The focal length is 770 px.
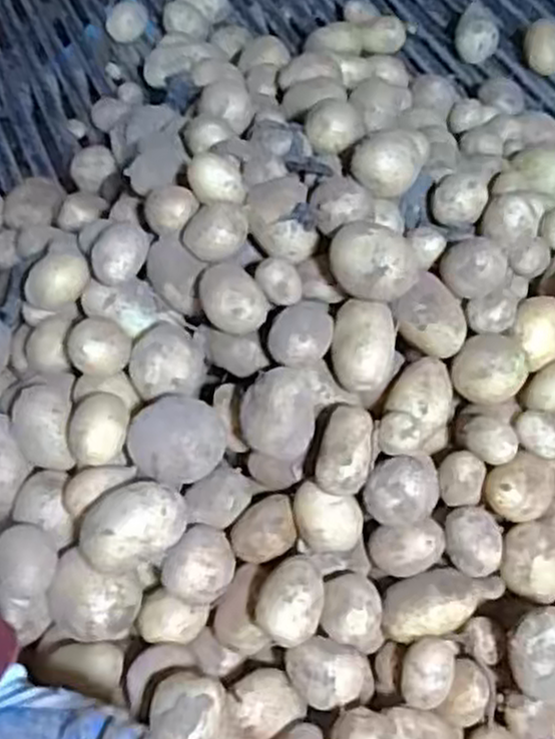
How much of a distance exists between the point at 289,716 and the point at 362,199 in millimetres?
313

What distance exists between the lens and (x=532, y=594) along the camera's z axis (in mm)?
463

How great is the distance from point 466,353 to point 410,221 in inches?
4.35

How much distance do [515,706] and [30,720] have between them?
0.858 ft

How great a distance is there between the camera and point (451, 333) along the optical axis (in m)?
0.487

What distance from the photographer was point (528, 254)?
523mm

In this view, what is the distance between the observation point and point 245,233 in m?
0.509

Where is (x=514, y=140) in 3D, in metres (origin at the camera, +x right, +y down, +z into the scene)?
(0.223, -0.215, 0.695)

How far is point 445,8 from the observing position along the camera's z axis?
2.965 feet

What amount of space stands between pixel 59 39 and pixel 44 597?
66.9 cm

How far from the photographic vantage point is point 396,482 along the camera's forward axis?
0.443 meters

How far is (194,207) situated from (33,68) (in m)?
0.462

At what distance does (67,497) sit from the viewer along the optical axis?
1.604ft

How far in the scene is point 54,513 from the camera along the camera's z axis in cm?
50.1

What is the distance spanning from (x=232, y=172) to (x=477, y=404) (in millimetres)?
223

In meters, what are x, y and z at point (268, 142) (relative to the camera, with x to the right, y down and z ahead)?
(-0.003, -0.162, 0.548)

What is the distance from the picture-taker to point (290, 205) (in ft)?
1.656

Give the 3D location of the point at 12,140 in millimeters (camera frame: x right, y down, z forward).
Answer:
(-265, -235, 818)
